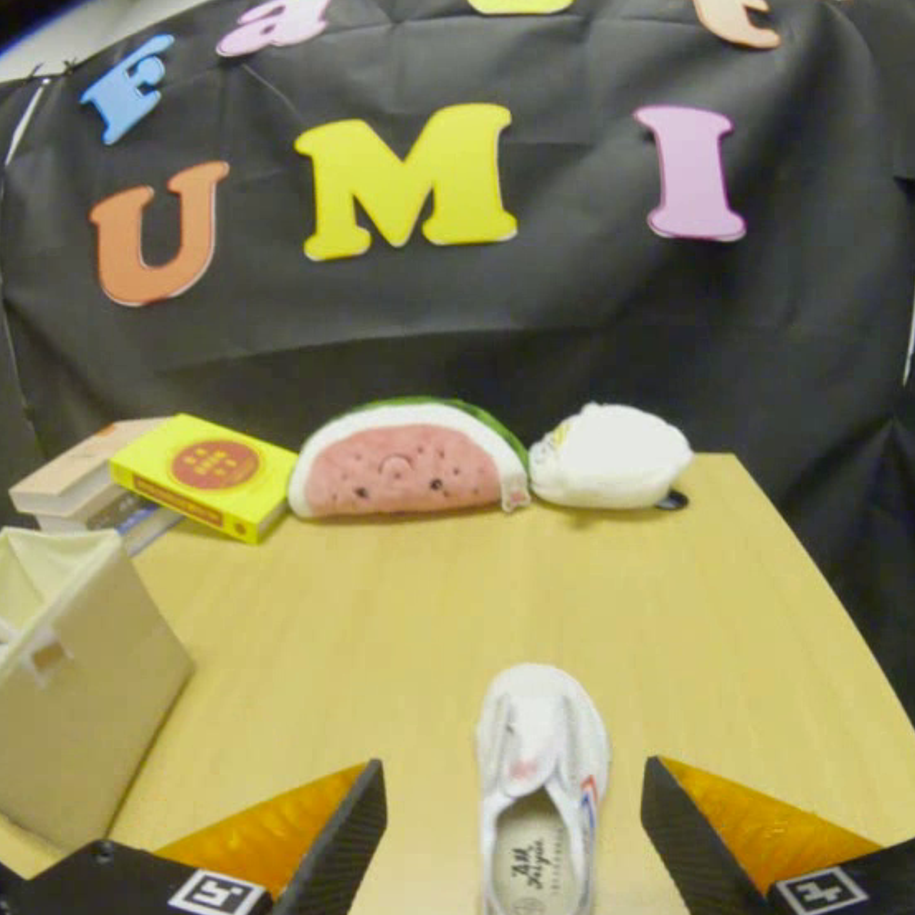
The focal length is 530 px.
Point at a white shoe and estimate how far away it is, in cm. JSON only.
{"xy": [544, 749], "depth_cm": 27.7}
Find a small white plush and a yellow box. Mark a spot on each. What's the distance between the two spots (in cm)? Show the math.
Small white plush: at (610, 459), depth ≈ 58.2 cm
Yellow box: at (199, 468), depth ≈ 61.6 cm
Gap in the image plane ≈ 53.4 cm
Depth gap = 61.6 - 58.2 = 3.4 cm
Total distance = √(gap in the image plane² + depth gap²) = √(53.4² + 3.4²) = 53.5 cm
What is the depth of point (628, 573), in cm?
52.7
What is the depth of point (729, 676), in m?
0.391
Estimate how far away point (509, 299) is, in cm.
76.6
